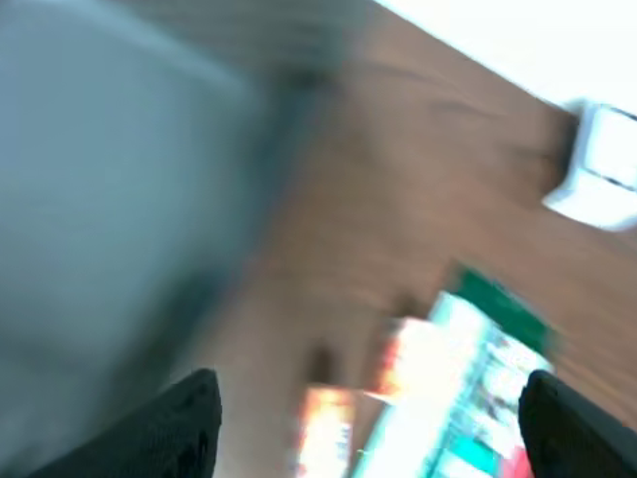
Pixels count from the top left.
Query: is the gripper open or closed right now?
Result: the gripper is open, with a wide gap between its two dark fingers.
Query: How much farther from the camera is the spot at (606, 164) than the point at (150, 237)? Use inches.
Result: Roughly 4 inches.
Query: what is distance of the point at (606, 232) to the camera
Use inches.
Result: Roughly 21 inches.
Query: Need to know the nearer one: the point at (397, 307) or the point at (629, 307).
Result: The point at (397, 307).
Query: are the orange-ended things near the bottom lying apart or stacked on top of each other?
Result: lying apart
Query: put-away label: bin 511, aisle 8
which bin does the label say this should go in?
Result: bin 511
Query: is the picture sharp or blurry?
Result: very blurry
